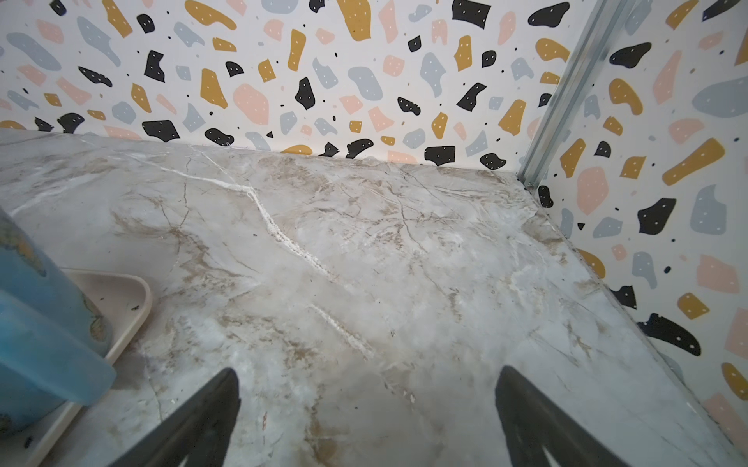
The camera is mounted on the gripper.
Moving forward 2 inches, would the gripper's fingertips stop short of the blue mug at column 55, row 331?
A) No
B) Yes
Answer: A) No
the spot where the blue mug at column 55, row 331 is: what camera-relative move (left/right, up/down, forward/back) gets the handle at column 63, row 364 there?
Answer: 0.0 inches left, then 0.6 inches up, then 0.1 inches back
